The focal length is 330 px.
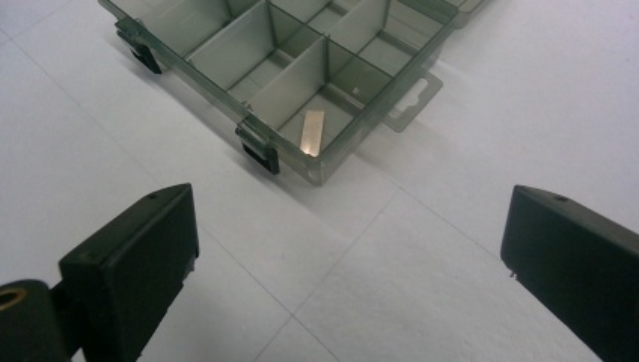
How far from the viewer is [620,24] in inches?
9.12

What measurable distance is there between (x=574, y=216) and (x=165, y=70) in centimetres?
24.8

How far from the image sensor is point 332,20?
0.797ft

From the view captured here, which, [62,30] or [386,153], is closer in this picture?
[386,153]

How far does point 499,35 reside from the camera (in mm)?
232

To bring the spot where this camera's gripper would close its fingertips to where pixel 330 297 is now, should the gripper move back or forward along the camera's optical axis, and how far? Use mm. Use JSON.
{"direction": "forward", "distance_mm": 57}

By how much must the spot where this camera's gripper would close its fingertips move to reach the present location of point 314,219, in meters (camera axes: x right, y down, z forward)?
(-0.011, 0.016, 0.074)

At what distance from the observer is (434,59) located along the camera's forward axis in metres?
0.223

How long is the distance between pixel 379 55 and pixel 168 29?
14.2cm

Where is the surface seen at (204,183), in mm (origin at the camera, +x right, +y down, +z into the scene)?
(-69, 2, 198)

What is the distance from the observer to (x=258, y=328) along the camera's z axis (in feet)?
0.543

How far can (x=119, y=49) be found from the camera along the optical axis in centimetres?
24.4

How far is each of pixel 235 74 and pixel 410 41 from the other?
0.124 m

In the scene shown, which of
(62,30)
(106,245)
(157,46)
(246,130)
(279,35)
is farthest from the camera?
(62,30)

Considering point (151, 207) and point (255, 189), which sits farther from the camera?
point (255, 189)

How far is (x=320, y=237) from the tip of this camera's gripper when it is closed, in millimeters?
75

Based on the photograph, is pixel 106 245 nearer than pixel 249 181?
Yes

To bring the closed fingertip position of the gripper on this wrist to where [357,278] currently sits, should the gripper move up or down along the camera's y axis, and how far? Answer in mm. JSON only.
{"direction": "down", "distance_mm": 45}

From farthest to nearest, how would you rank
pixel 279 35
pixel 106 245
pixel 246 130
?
pixel 279 35
pixel 246 130
pixel 106 245

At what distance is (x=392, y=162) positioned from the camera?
0.197m

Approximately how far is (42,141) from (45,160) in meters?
0.016

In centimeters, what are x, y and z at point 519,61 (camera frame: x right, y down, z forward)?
(13.7, -8.2, 22.3)

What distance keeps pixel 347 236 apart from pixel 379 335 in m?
0.052

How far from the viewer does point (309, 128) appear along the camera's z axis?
0.658 feet

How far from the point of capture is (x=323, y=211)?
188mm

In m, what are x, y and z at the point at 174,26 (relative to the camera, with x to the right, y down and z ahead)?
(-0.095, -0.101, 0.214)

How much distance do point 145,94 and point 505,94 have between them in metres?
0.243
